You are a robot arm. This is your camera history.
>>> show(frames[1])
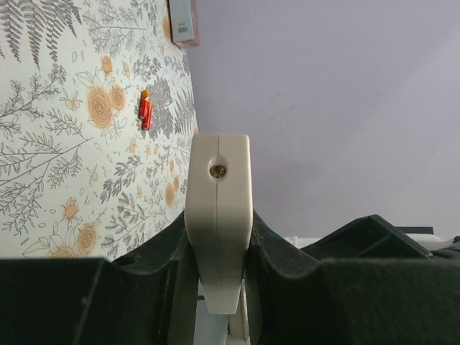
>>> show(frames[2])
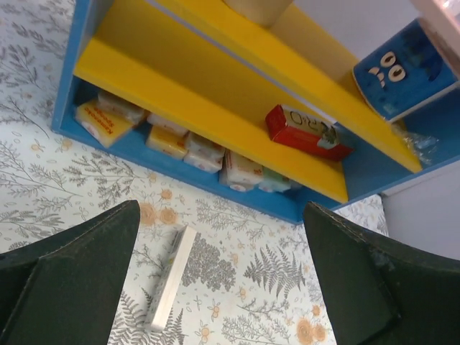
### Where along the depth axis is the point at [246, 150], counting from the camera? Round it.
43 centimeters

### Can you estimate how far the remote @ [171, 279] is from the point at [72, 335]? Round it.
31 centimeters

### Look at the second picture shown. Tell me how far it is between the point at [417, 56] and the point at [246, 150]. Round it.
26 centimeters

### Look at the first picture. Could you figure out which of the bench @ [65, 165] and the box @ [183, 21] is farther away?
the box

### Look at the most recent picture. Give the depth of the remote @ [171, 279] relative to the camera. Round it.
39 centimeters

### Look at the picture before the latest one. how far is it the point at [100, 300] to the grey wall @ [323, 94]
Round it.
70 centimeters

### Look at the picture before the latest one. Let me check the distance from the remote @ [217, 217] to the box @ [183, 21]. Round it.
53 centimeters

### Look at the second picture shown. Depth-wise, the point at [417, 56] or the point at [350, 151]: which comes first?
the point at [417, 56]

